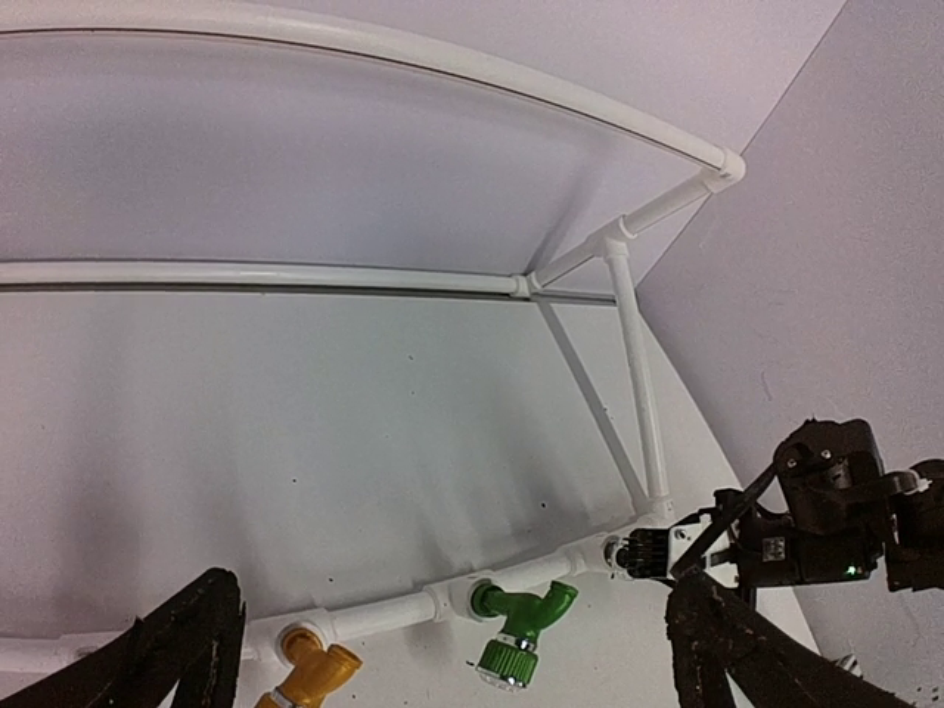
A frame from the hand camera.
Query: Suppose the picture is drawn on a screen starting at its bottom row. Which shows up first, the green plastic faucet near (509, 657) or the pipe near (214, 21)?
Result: The green plastic faucet.
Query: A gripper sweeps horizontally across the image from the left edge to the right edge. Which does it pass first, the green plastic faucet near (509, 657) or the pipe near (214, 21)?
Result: The pipe.
